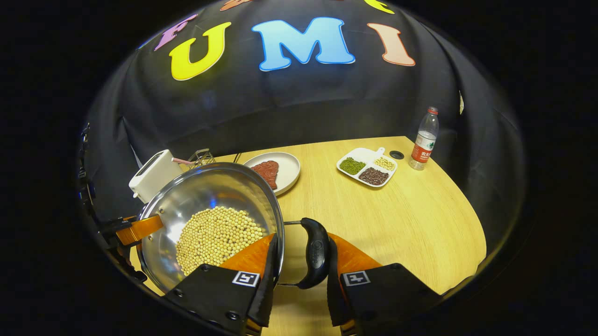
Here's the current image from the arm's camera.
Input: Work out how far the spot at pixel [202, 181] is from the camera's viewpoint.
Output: 220 millimeters.
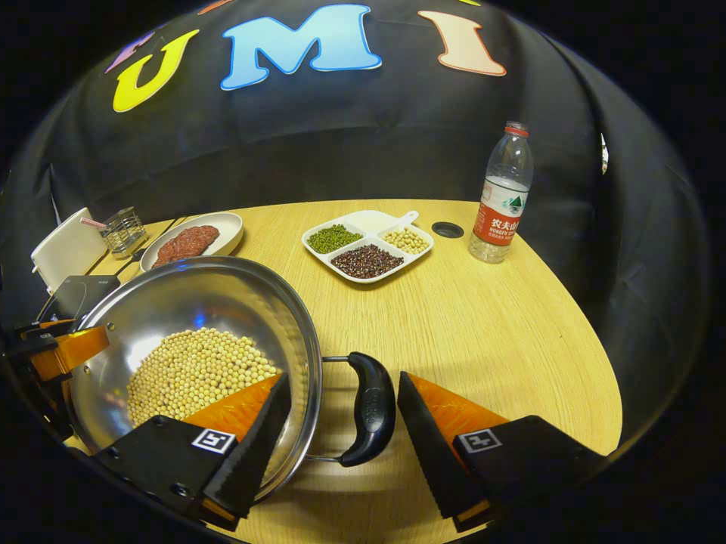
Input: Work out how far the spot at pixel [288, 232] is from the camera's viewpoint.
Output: 415 millimeters.
